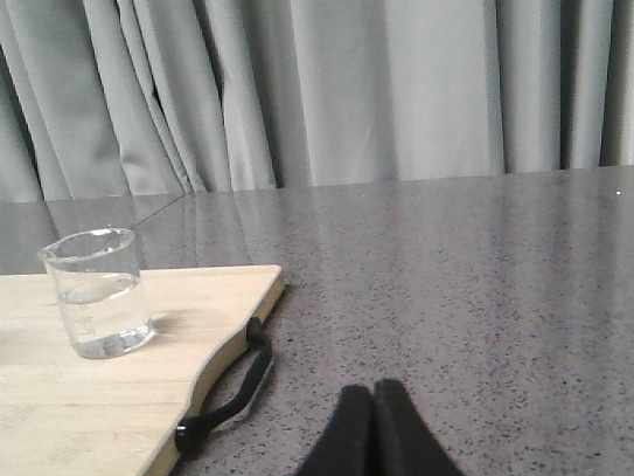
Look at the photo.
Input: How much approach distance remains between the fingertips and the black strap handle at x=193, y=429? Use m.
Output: Roughly 0.115 m.
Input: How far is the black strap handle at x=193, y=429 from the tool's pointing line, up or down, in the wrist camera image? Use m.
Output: 0.085 m down.
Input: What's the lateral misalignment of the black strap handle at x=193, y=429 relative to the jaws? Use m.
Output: 0.081 m to the left.
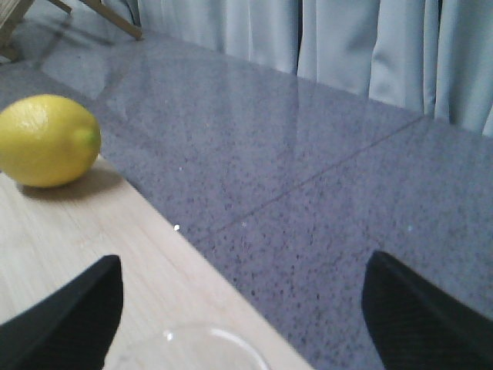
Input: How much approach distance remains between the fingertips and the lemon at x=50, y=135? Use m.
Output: Roughly 0.147 m.
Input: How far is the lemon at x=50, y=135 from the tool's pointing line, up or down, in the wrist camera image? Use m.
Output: 0.009 m up.
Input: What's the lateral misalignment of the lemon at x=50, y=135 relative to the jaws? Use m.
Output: 0.129 m to the left.
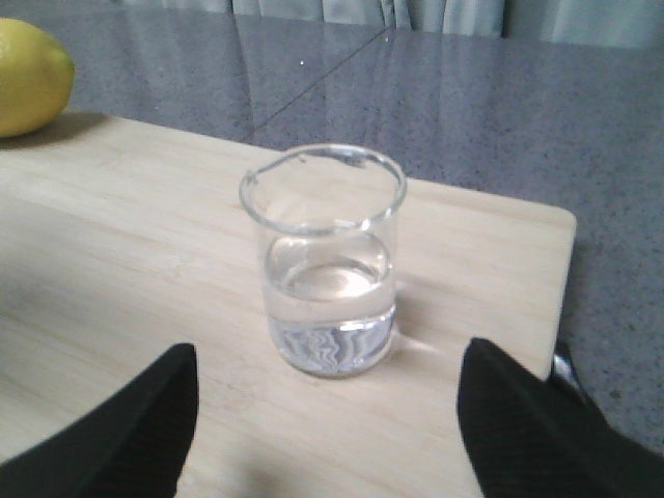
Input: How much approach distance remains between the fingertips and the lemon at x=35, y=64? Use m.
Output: Roughly 0.210 m.
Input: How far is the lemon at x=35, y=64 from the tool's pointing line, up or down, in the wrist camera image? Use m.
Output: 0.061 m up.
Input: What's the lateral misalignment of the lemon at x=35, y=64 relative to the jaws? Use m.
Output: 0.168 m to the left.
